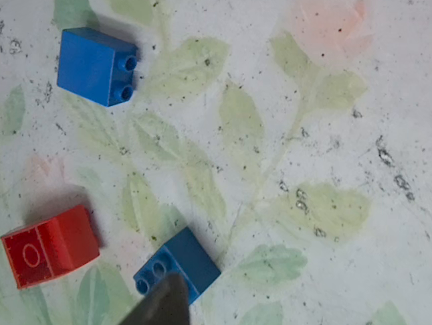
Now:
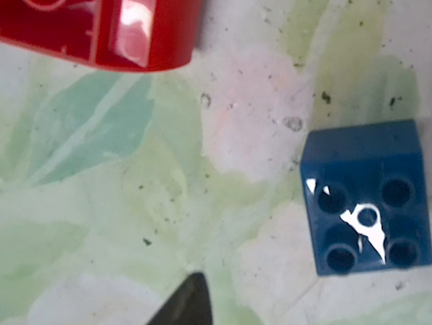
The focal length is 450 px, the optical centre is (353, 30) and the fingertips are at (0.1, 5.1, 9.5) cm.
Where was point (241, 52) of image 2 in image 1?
[118, 238]
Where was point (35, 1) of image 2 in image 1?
[33, 264]
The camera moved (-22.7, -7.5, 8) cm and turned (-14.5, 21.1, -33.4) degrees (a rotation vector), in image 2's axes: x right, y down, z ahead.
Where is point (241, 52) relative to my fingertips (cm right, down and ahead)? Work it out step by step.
Same point in image 1: (118, 238)
Lens distortion: small
Corrected for the turn = (118, 238) rotated by (14.5, -21.1, 33.4) degrees = (-207, -99)
Shift in x = -207 - 241 = -448 px
Pixels from centre = -207 - 353 = -560 px
Depth = (focal length * move right - pixels from centre * move ahead) / shift = (450 * (-22.7) - (-560) * 8) / (-448) = (-10215 - (-4480)) / (-448) = -5735 / (-448) = 12.8 cm
Right of the camera = (x - centre x) * depth / focal length = (241 - 353) * 12.8 / 450 = -3.2 cm
Down from the camera = (y - centre y) * depth / focal length = (52 - 30) * 12.8 / 450 = 0.6 cm
Offset = (right, down, depth) - fingertips = (-3.2, 0.6, 12.8) - (0.1, 5.1, 9.5) = (-3.3, -4.5, 3.3) cm
If I closed now, would that point be between the fingertips? no
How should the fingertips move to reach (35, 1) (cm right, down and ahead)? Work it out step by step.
Same point in image 1: (33, 264)
Lens distortion: small
Corrected for the turn = (33, 264) rotated by (14.5, -21.1, 33.4) degrees = (-382, -142)
Shift in x = -382 - 35 = -417 px
Pixels from centre = -382 - 353 = -735 px
Depth = (focal length * move right - pixels from centre * move ahead) / shift = (450 * (-22.7) - (-735) * 8) / (-417) = (-10215 - (-5880)) / (-417) = -4335 / (-417) = 10.4 cm
Right of the camera = (x - centre x) * depth / focal length = (35 - 353) * 10.4 / 450 = -7.3 cm
Down from the camera = (y - centre y) * depth / focal length = (1 - 30) * 10.4 / 450 = -0.7 cm
Offset = (right, down, depth) - fingertips = (-7.3, -0.7, 10.4) - (0.1, 5.1, 9.5) = (-7.4, -5.8, 0.9) cm
If I closed now, would that point be between the fingertips? no
